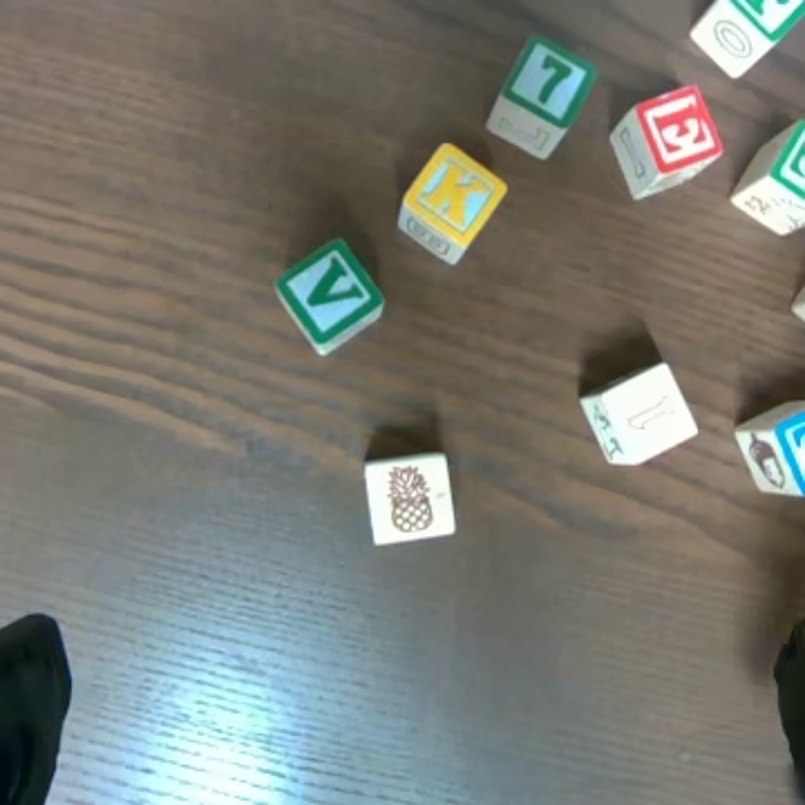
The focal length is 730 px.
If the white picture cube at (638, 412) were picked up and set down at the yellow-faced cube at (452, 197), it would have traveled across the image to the left.
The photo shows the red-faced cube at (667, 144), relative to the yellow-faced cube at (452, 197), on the right.
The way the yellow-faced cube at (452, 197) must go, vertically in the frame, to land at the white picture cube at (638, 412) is down.
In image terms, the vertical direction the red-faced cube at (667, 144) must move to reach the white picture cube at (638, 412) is down.
